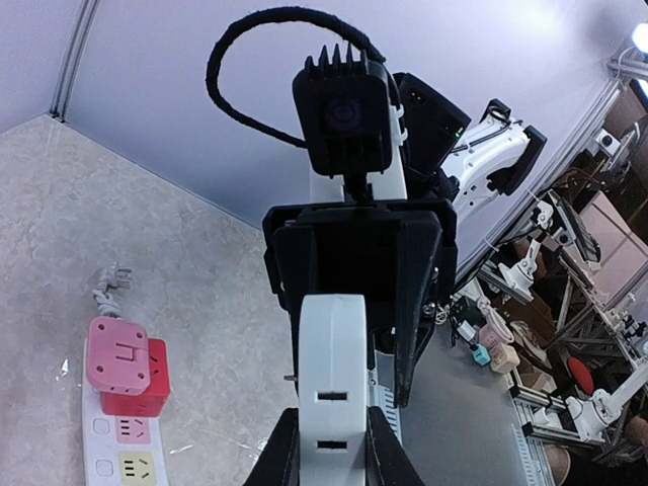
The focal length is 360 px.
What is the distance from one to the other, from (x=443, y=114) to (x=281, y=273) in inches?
6.13

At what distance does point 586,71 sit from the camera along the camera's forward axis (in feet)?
1.797

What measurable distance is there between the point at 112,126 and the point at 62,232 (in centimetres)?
35.6

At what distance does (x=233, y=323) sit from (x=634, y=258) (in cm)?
444.4

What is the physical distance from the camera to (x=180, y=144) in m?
0.686

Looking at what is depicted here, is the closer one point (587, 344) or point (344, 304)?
point (344, 304)

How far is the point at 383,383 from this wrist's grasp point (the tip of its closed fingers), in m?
0.502

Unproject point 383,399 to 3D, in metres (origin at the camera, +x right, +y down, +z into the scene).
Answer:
(0.092, 0.246, 0.524)

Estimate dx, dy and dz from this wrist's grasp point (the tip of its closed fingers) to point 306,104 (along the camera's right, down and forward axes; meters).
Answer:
(-0.008, -0.102, 0.031)

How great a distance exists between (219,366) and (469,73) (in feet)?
2.121

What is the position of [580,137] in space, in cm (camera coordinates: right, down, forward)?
(55.0, -22.9, 61.0)

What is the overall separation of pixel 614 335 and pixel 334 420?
11.711 feet

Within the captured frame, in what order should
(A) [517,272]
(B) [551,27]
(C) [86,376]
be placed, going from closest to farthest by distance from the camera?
(C) [86,376], (B) [551,27], (A) [517,272]

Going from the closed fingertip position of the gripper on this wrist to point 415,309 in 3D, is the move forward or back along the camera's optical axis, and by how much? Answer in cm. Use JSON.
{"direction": "forward", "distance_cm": 3.5}

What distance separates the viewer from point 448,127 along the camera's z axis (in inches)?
8.81

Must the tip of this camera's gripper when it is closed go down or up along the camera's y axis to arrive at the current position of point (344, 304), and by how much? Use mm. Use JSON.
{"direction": "up", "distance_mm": 35}

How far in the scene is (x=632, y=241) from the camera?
3.084 m

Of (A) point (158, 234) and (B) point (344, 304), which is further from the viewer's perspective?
(A) point (158, 234)

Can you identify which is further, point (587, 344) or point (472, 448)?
point (587, 344)

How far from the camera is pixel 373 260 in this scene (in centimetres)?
17.3

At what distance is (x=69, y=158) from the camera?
0.528 m

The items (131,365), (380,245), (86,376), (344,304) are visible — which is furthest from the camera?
(131,365)

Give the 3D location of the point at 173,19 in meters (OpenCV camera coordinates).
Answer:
(-0.290, -0.429, 0.551)

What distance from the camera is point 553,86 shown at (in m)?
0.576

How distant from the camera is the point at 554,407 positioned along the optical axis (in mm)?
764

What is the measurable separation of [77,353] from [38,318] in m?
0.066

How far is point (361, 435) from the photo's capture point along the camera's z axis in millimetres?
78
